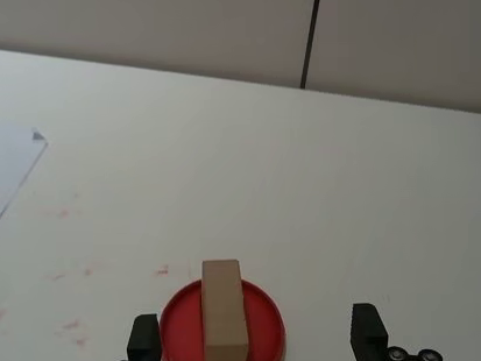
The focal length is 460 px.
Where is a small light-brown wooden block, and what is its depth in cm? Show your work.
Position in the image: (223, 301)
Edge pixels: (203, 317), (245, 315)
Span in pixels = √((245 − 203)² + (317 − 315)²) = 42 px
Physical span ≈ 1.9 cm
Distance = focal length × physical span ÷ span in pixels = 460 × 1.9 ÷ 42 = 20.8 cm
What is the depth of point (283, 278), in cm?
28.0
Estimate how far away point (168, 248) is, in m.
0.29
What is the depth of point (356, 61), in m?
0.40
